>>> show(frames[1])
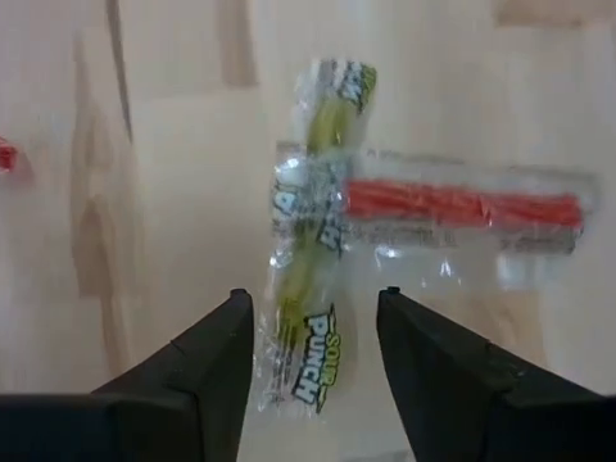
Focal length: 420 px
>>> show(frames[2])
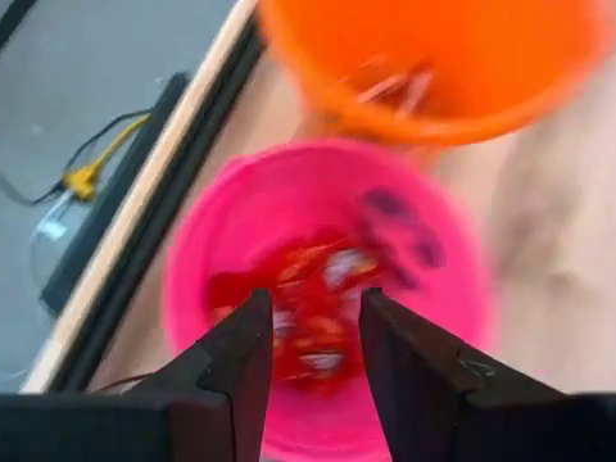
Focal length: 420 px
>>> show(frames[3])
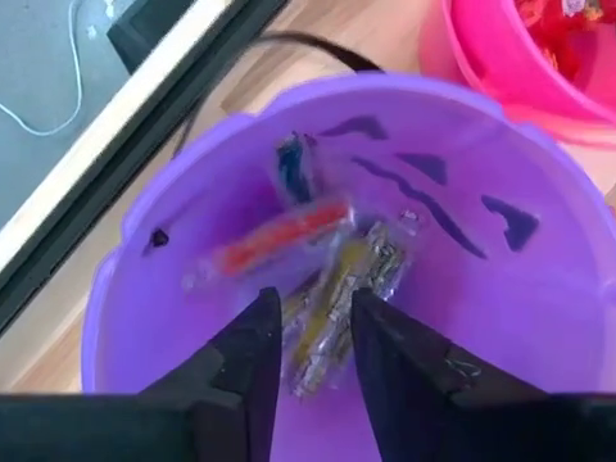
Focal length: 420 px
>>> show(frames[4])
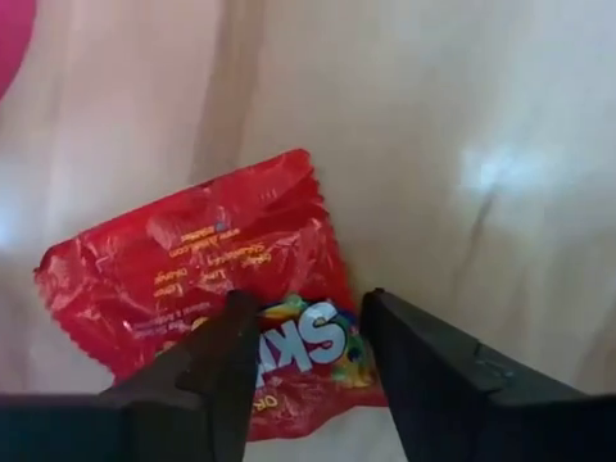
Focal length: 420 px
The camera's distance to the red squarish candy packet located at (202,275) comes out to 4 inches.
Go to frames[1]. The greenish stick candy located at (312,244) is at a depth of 5 inches.
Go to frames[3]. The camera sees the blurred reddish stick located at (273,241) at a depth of 9 inches.
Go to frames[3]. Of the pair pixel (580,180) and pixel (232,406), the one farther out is pixel (580,180).
